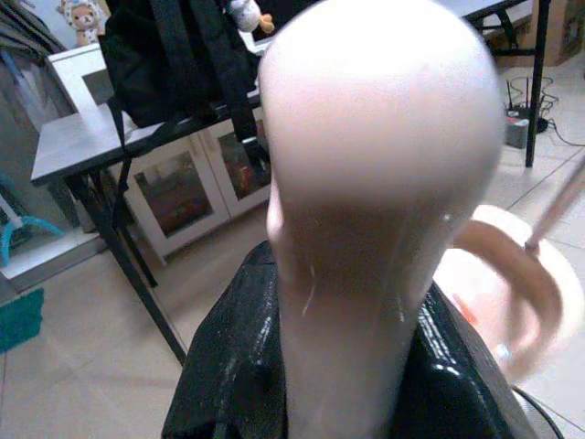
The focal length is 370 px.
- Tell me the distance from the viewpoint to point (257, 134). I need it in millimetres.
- 697 mm.
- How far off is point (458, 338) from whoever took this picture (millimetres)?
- 60 mm.
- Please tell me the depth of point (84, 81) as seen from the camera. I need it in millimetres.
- 1112 mm.
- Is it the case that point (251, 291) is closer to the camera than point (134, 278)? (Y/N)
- Y.
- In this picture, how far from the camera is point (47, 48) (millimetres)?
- 1263 mm.
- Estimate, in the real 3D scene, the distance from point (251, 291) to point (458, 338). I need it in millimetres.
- 36 mm.
